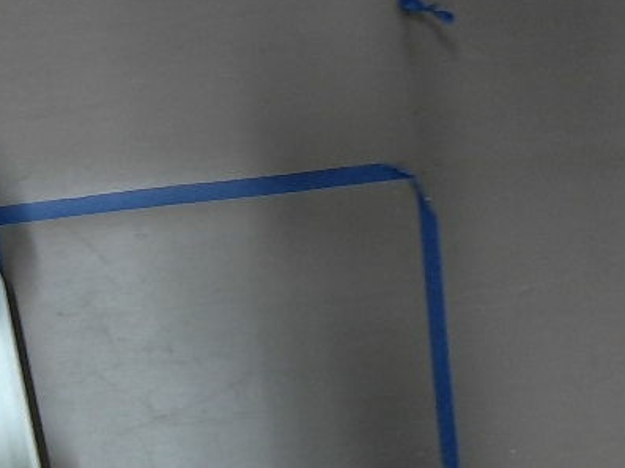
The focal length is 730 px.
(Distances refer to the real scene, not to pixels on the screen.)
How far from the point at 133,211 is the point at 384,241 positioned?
139mm

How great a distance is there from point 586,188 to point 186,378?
0.245 m

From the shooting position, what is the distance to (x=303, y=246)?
0.402 metres

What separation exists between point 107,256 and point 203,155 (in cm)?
7.6

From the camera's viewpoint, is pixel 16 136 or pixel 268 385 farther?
pixel 268 385

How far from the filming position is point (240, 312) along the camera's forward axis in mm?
403

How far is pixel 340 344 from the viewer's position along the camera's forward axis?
41.0 cm

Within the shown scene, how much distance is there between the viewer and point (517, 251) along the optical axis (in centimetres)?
41.3

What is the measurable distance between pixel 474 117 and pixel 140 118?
178 mm

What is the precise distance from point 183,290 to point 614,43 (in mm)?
266

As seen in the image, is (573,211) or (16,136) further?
(573,211)

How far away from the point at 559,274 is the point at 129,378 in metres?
0.247

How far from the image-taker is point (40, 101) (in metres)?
0.381

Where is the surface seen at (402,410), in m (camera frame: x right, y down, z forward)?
(0.051, 0.101, 0.417)

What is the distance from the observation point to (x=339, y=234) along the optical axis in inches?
15.86

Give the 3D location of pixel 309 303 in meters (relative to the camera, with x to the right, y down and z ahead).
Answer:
(-0.002, 0.039, 0.405)

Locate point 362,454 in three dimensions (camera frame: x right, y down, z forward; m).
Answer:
(0.029, 0.127, 0.418)

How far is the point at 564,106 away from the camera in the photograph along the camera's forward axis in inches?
16.00

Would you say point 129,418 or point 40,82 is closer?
point 40,82

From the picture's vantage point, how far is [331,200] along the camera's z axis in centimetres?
40.0

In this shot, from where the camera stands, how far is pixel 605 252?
1.371ft
